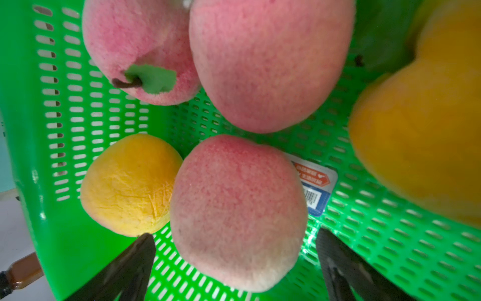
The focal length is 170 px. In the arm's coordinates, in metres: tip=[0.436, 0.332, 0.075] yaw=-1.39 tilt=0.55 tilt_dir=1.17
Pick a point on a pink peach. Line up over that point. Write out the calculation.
Pink peach: pixel (234, 198)
Where the gripper would land: (235, 241)
Error right in the image: about 0.007 m
Error up in the image: about 0.032 m
Image right, in the arm's axes = (cos(yaw), sin(yaw)) = (cos(-1.39), sin(-1.39)) = (0.180, -0.984)
Image up, in the arm's axes = (-sin(yaw), cos(yaw)) = (0.984, 0.180)
Move = error right * image right + error up * image up = 0.007 * (0.180, -0.984) + 0.032 * (0.984, 0.180) = (0.033, -0.001) m
New position = tip + move = (0.436, 0.332) + (0.033, -0.001) = (0.469, 0.331) m
Distance to move = sqrt(0.033^2 + (-0.001)^2) = 0.033 m
Lined up before moving (within 0.02 m)? 0.033 >= 0.02, so no
